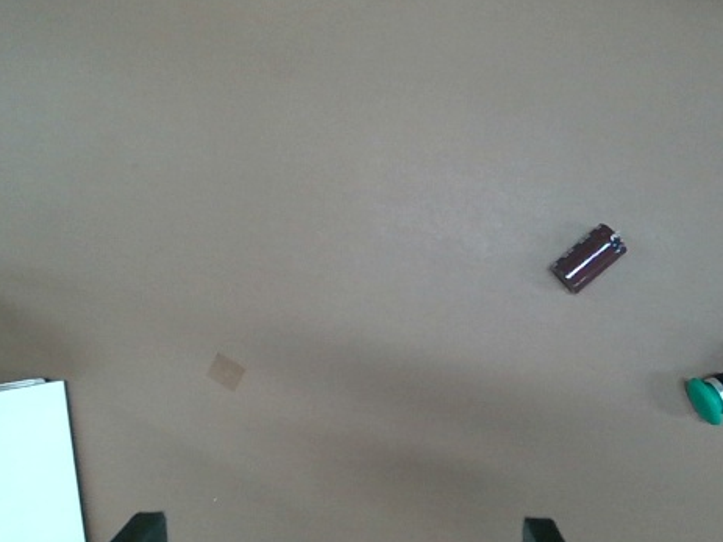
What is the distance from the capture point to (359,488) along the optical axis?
1.677 ft

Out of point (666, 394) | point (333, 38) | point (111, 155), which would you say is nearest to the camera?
point (666, 394)

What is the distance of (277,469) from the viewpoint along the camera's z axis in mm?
526

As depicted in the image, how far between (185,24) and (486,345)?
1.261 feet

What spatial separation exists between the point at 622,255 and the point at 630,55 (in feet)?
0.525

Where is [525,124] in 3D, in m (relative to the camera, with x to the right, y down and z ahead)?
(0.133, -0.118, 0.492)

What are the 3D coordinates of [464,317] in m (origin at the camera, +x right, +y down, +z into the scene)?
(0.086, 0.039, 0.497)

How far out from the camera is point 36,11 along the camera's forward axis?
1.907 feet

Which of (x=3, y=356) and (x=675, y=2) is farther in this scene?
(x=3, y=356)

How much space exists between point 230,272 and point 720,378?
407mm

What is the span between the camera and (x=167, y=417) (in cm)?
54.7

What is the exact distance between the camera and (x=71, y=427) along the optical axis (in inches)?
22.31

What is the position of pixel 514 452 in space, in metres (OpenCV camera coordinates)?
(0.127, 0.150, 0.486)

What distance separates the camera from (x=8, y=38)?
587 mm

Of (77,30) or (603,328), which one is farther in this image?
(77,30)

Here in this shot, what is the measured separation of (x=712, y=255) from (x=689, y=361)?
0.280ft

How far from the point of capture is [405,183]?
51.0cm

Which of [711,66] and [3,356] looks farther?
[3,356]

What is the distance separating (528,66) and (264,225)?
0.256 meters

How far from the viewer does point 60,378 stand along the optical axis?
1.869ft

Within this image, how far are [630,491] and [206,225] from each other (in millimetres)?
422

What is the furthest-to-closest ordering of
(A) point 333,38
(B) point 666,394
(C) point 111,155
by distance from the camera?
(C) point 111,155
(A) point 333,38
(B) point 666,394

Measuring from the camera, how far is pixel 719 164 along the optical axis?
462 millimetres
